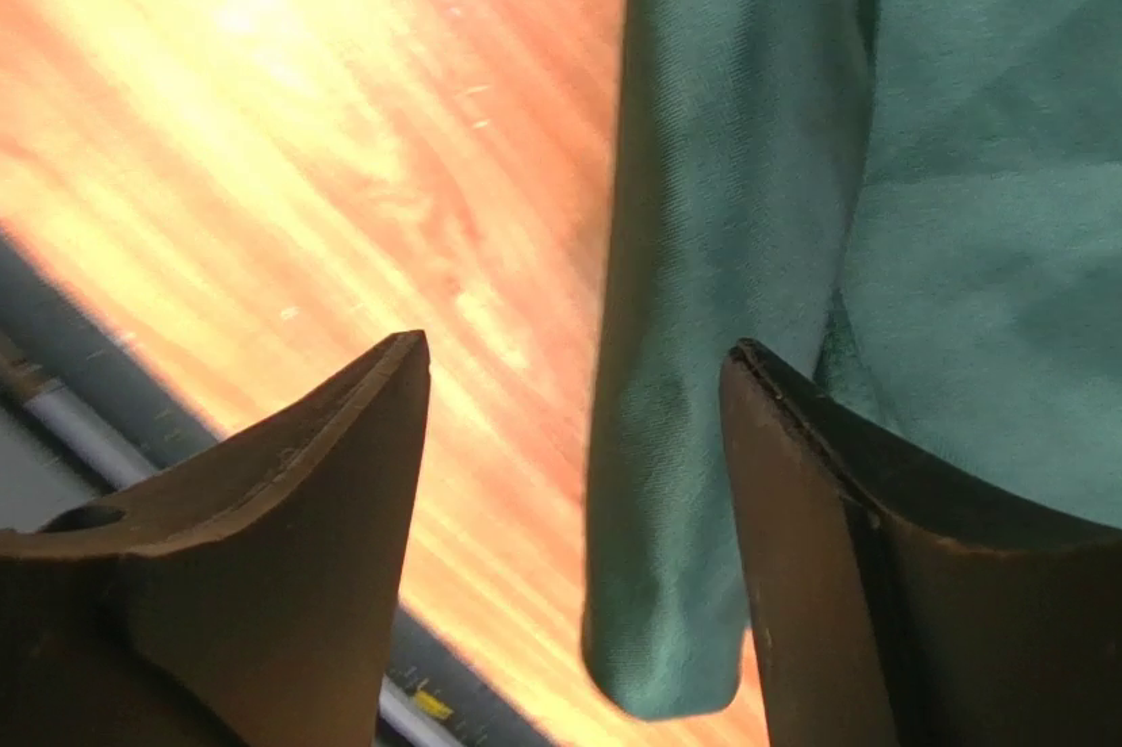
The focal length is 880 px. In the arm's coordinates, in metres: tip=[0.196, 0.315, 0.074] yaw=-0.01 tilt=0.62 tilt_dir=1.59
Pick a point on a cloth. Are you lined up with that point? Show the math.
Cloth: pixel (1033, 169)
Going straight down, the gripper lands at: (579, 264)
Gap right in the image ≈ 0.103 m
Gap up in the image ≈ 0.022 m
Image right, in the arm's axes = (cos(yaw), sin(yaw)) = (cos(-0.01), sin(-0.01)) = (1.000, -0.010)
Image up, in the arm's axes = (-sin(yaw), cos(yaw)) = (0.010, 1.000)
Move = gap right · image right + gap up · image up = 0.103 · (1.000, -0.010) + 0.022 · (0.010, 1.000) = (0.103, 0.021) m
New position = tip + move = (0.196, 0.315) + (0.103, 0.021) = (0.299, 0.336) m
Length of the move = √(0.103² + 0.021²) = 0.105 m
Lined up (within 0.02 m)? 0.105 ≥ 0.02, so no
